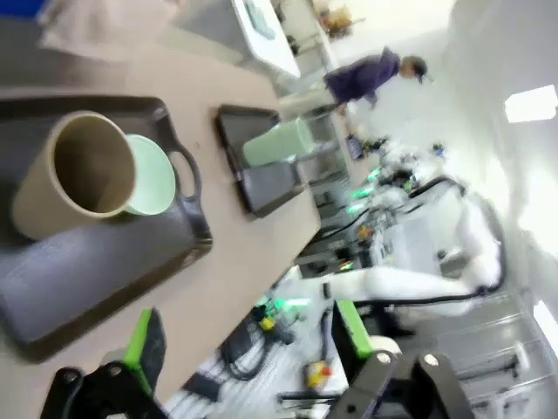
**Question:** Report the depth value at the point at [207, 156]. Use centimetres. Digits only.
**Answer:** 64.9

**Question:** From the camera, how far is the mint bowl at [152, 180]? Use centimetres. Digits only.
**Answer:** 42.8

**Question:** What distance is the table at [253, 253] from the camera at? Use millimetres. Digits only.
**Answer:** 716

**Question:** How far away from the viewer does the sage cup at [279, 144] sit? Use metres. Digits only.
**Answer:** 0.722

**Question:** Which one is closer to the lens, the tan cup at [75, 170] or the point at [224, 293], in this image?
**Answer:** tan cup at [75, 170]

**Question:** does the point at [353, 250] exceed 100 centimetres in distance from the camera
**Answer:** yes

